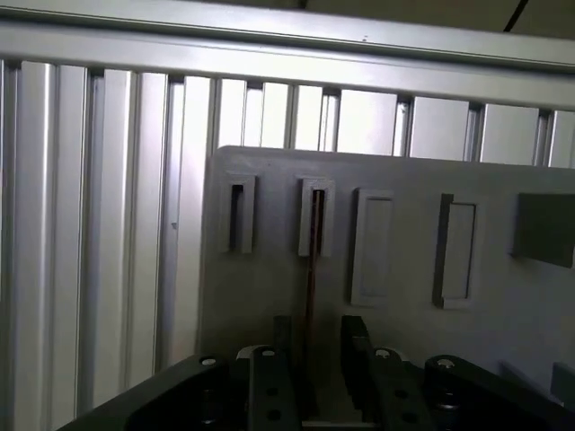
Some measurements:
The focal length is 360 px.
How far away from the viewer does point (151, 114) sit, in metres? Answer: 0.179 metres
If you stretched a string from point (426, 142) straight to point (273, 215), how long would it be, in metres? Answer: 0.090 metres
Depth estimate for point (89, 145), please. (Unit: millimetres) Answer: 180 millimetres
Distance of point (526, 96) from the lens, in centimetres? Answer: 18.9 centimetres
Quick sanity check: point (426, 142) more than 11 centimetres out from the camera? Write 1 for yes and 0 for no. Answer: 1
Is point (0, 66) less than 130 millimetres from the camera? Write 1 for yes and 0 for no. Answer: 0
